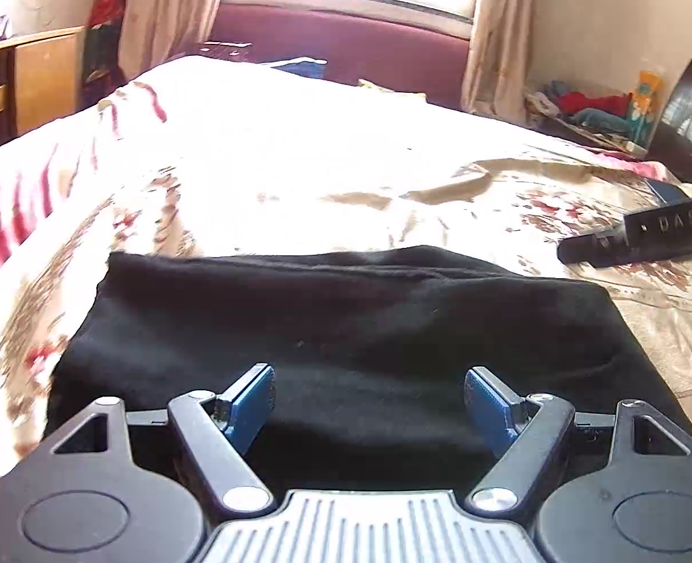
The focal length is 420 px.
Seen from the camera, the cluttered bedside shelf at (592, 112) lies at a depth of 167 cm.
The distance from the camera to the gold flowered bedspread at (308, 175) is 52 cm.
Seen from the camera, the point at (416, 161) lies at a depth of 67 cm.
Measured from the camera, the black pants at (354, 329) are 24 cm away.
The photo places the point at (675, 187) at a depth of 104 cm.
The estimated depth of the point at (395, 156) from the camera is 67 cm.
